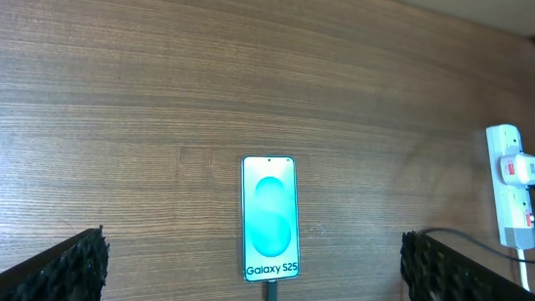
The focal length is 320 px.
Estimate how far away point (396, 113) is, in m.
0.50
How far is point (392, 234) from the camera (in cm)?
45.0
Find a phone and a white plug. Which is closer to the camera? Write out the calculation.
Phone: at (269, 174), depth ≈ 39.4 cm
White plug: at (523, 173), depth ≈ 49.4 cm
Comparison: 39.4 < 49.4
Closer: phone
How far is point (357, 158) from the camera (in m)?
0.46
